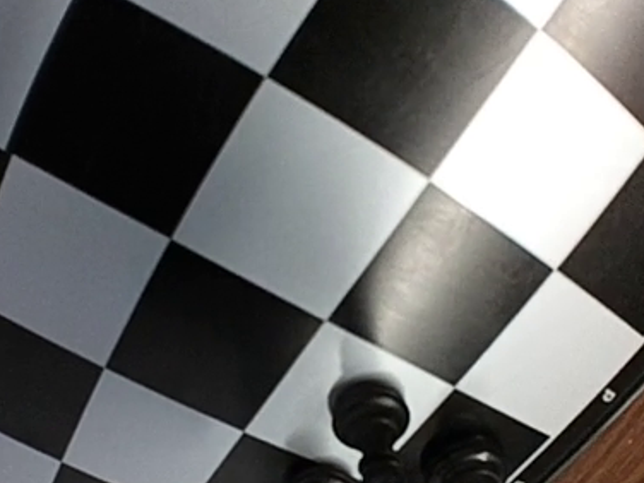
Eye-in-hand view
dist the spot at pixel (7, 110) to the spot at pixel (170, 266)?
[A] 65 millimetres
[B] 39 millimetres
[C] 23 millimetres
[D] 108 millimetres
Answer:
[B]
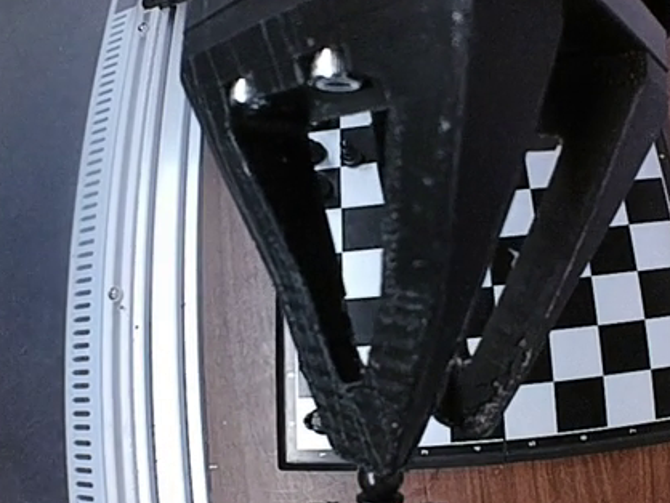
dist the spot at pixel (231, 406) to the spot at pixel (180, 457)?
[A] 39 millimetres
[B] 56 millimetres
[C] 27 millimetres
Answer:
[B]
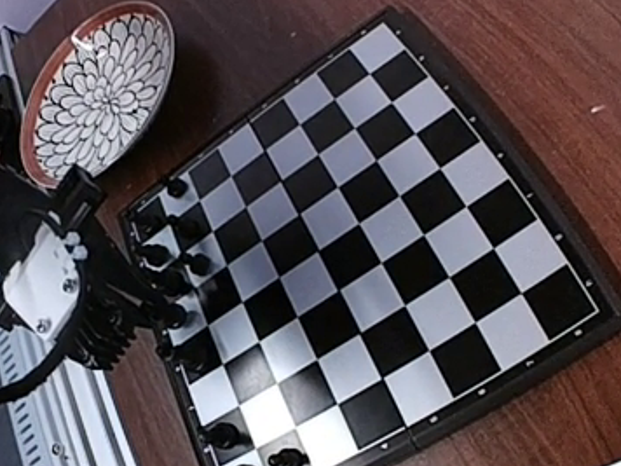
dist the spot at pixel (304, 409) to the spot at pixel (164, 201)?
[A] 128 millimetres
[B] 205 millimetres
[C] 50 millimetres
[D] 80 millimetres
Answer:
[B]
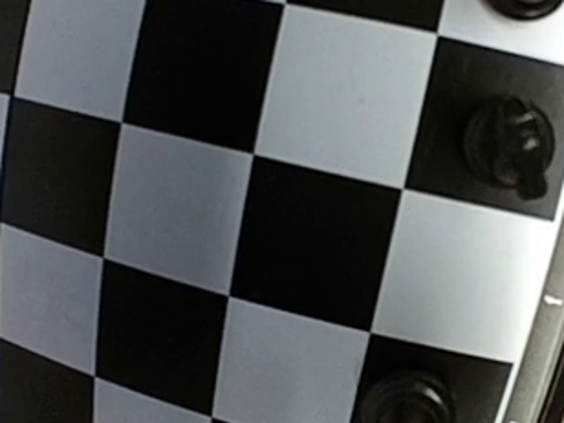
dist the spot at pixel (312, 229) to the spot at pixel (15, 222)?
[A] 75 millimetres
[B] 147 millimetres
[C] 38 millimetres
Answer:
[A]
